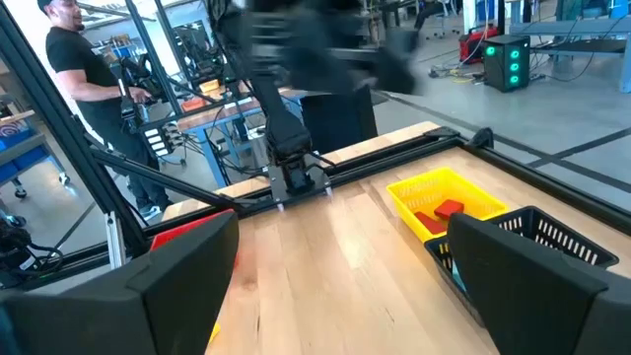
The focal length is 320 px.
Depth of the black basket at 526,221 from the viewer in centimetres? Roughly is fine. Number only. Answer: 41
Along the gripper's pointing direction, would the red block at 437,225 lie beyond a 24 centimetres advance? Answer: yep
Camera view: the black basket at 526,221 left or right of the gripper? Answer: right
In which direction and by how much should the end effector translate sideways to align with the red block at 437,225 in centimetres? Roughly is fine. Number only. Count left as positive. Answer: -18
